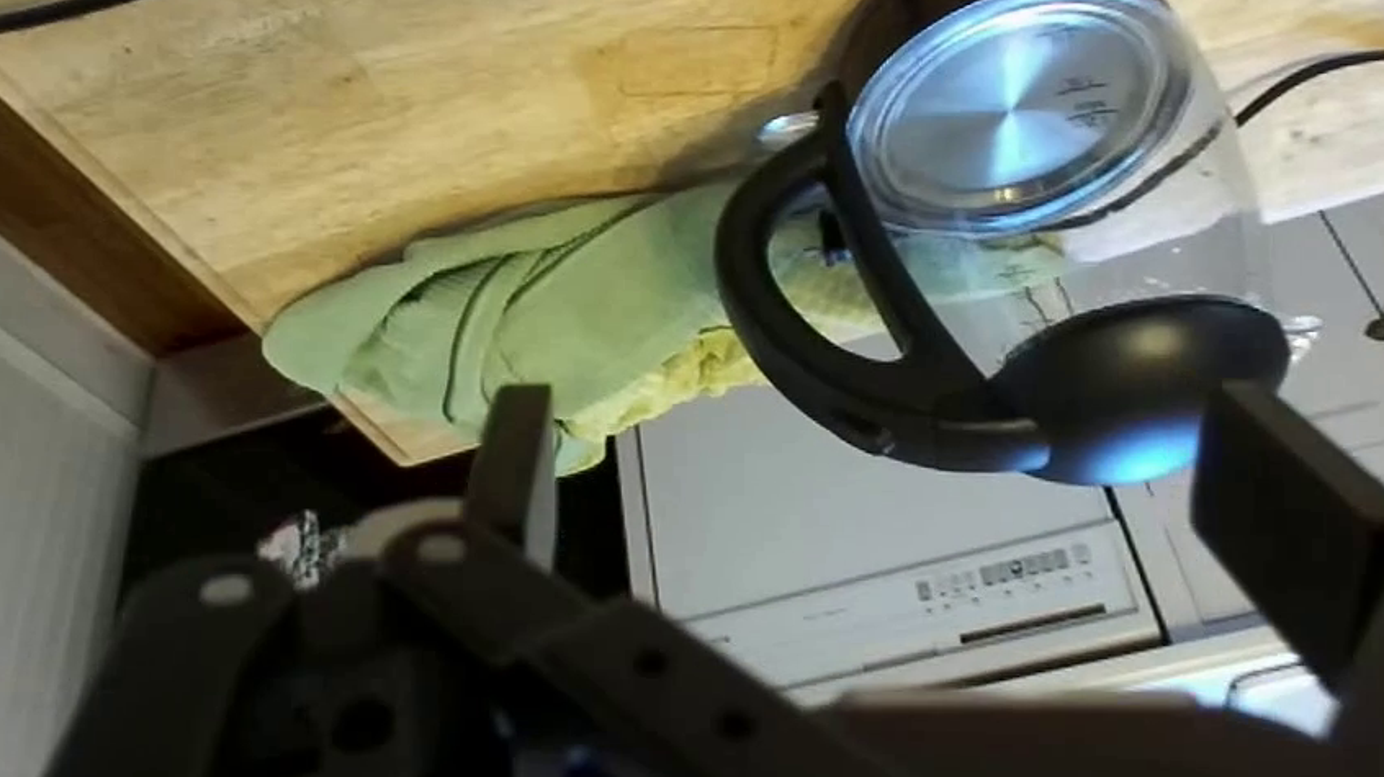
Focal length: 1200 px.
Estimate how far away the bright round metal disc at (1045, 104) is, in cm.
49.4
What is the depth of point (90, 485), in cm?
158.0
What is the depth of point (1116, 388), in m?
0.418
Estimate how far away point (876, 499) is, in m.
1.704
